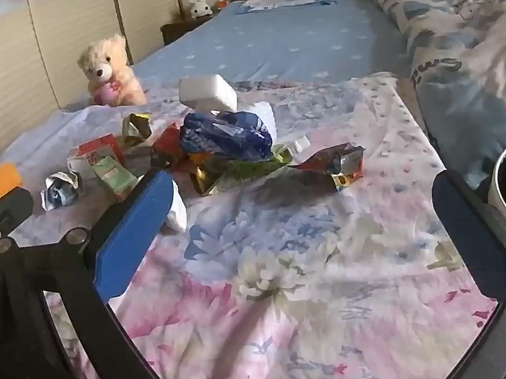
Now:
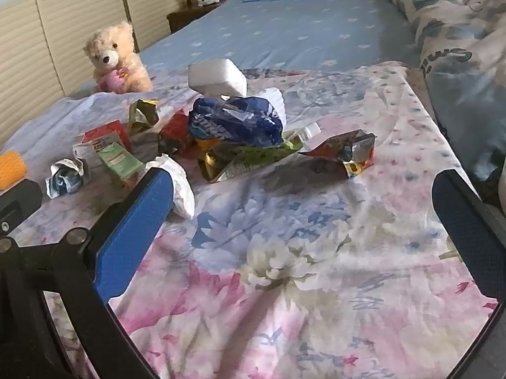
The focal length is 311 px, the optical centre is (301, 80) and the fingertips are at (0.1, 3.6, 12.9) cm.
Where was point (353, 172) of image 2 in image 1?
[342, 184]
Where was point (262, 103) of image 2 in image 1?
[251, 118]
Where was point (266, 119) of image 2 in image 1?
[255, 133]
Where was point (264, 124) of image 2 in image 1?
[254, 138]
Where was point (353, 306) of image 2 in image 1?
[342, 316]
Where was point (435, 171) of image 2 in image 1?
[427, 178]
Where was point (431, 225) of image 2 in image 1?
[420, 235]
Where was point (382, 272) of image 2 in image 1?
[371, 282]
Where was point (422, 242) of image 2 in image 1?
[411, 253]
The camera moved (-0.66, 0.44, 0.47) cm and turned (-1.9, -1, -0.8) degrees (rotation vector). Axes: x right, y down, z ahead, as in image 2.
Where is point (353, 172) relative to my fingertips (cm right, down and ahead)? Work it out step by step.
Match in image 1: (342, 184)
Lens distortion: small
With the camera's turn undone = (342, 184) rotated by (1.9, 1, 0.8) degrees = (346, 173)
Parallax in x = 346 - 353 = -7 px, too small to triangulate
Depth: about 29.5 cm
Right of the camera: about 5.1 cm
Down from the camera: about 9.1 cm
From the fingertips = (right, down, depth) - fingertips = (5.1, 9.1, 29.5) - (0.1, 3.6, 12.9) = (5.0, 5.5, 16.6) cm
Between the fingers? no
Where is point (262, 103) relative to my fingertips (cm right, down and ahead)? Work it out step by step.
Match in image 1: (251, 118)
Lens distortion: small
With the camera's turn undone = (251, 118) rotated by (1.9, 1, 0.8) degrees = (256, 107)
Parallax in x = 256 - 262 = -6 px, too small to triangulate
Depth: about 32.2 cm
Right of the camera = (x - centre x) * depth / focal length = (262 - 301) * 32.2 / 311 = -4.0 cm
Down from the camera = (y - centre y) * depth / focal length = (103 - 80) * 32.2 / 311 = 2.4 cm
From the fingertips = (right, down, depth) - fingertips = (-4.0, 2.4, 32.2) - (0.1, 3.6, 12.9) = (-4.1, -1.2, 19.3) cm
Between the fingers? no
